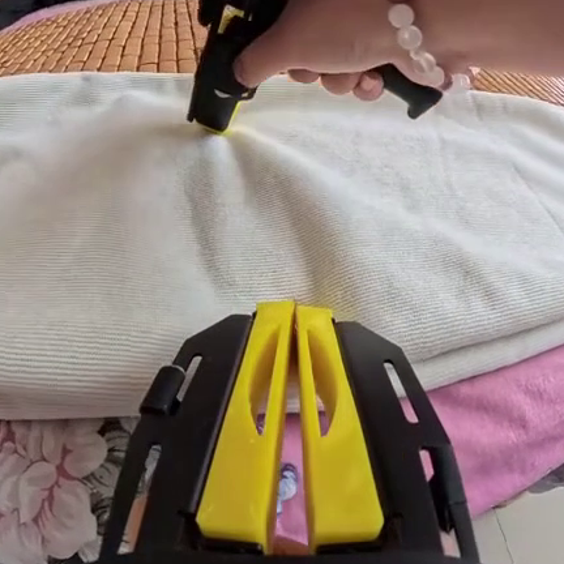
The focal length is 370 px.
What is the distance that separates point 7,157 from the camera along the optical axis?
0.805 feet

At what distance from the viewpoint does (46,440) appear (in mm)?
168

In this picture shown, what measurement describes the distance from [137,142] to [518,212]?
0.320m

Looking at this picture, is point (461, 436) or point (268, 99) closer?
point (461, 436)

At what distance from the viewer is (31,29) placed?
2.011 ft

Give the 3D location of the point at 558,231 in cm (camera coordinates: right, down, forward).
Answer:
(24.3, -4.8, 26.9)

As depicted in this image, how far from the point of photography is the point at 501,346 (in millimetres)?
211

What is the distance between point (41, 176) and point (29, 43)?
60.0 centimetres

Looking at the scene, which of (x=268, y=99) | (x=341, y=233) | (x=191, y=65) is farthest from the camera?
(x=191, y=65)

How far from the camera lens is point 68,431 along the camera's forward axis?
17.3 centimetres

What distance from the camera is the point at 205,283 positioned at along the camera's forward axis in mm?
200

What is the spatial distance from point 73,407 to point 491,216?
0.318 meters

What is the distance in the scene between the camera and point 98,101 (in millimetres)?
296

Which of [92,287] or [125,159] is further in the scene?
[125,159]

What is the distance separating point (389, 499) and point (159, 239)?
19.1cm

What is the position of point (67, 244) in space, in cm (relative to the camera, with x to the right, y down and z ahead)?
(-13.0, -2.4, 20.3)

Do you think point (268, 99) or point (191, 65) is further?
point (191, 65)

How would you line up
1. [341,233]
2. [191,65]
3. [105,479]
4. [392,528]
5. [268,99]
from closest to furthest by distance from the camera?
[392,528] < [105,479] < [341,233] < [268,99] < [191,65]

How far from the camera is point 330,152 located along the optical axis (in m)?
0.285

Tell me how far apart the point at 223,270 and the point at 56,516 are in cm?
16.5

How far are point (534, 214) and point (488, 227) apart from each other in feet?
0.228

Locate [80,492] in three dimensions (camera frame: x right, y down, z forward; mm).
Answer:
(-107, 108, 157)

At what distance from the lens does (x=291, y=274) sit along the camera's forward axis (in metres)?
0.211
